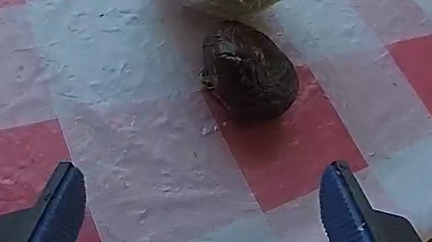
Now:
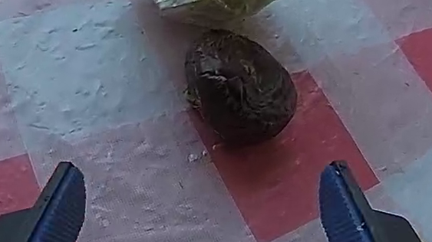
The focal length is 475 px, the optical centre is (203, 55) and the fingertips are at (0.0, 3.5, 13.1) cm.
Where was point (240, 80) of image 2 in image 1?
[253, 62]
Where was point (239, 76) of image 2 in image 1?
[251, 59]
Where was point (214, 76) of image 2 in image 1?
[231, 56]
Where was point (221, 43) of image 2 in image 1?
[236, 31]
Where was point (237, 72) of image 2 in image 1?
[250, 55]
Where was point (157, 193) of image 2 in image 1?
[174, 160]
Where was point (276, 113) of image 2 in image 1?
[282, 94]
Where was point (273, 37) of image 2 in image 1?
[277, 34]
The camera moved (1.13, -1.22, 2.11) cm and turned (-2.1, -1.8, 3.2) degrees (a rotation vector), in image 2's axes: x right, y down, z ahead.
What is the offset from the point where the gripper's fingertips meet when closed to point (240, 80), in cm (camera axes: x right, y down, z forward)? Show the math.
In image 1: (253, 62)
Lens distortion: small
With the camera's turn undone = (253, 62) rotated by (2.1, 1.8, -3.2) degrees = (268, 41)
Shift in y = 41 - 80 = -39 px
Pixels from centre = 41 - 55 = -14 px
Depth = (focal length × move down - pixels from centre × move ahead) / shift = (475 × (-1.22) - (-14) × 2.11) / (-39) = (-579.5 - (-29.54)) / (-39) = -549.96 / (-39) = 14.1 cm
Right of the camera = (x - centre x) × depth / focal length = (240 - 203) × 14.1 / 475 = 1.1 cm
Down from the camera = (y - centre y) × depth / focal length = (80 - 55) × 14.1 / 475 = 0.7 cm
From the fingertips = (right, down, depth) - fingertips = (1.1, 0.7, 14.1) - (0.0, 3.5, 13.1) = (1.1, -2.8, 1.0) cm
Between the fingers? no
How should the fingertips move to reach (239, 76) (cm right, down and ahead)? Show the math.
In image 1: (251, 59)
Lens distortion: small
With the camera's turn undone = (251, 59) rotated by (2.1, 1.8, -3.2) degrees = (266, 38)
Shift in y = 38 - 76 = -38 px
Pixels from centre = 38 - 55 = -17 px
Depth = (focal length × move down - pixels from centre × move ahead) / shift = (475 × (-1.22) - (-17) × 2.11) / (-38) = (-579.5 - (-35.87)) / (-38) = -543.63 / (-38) = 14.3 cm
Right of the camera = (x - centre x) × depth / focal length = (239 - 203) × 14.3 / 475 = 1.1 cm
Down from the camera = (y - centre y) × depth / focal length = (76 - 55) × 14.3 / 475 = 0.6 cm
From the fingertips = (right, down, depth) - fingertips = (1.1, 0.6, 14.3) - (0.0, 3.5, 13.1) = (1.1, -2.9, 1.2) cm
Between the fingers? no
